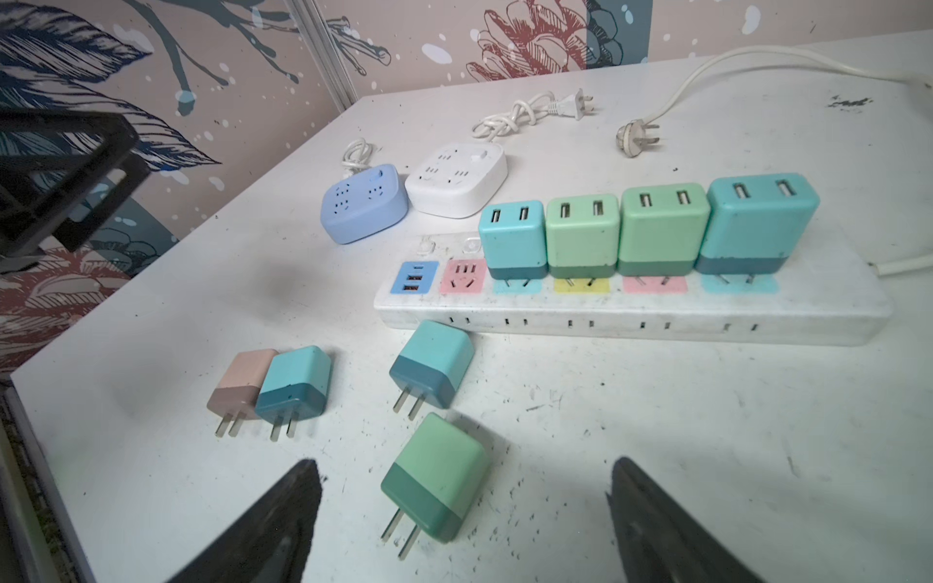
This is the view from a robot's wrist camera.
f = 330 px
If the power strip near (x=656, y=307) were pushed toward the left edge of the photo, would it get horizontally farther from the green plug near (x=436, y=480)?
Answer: no
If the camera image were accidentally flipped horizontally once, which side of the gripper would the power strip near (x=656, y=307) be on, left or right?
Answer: left
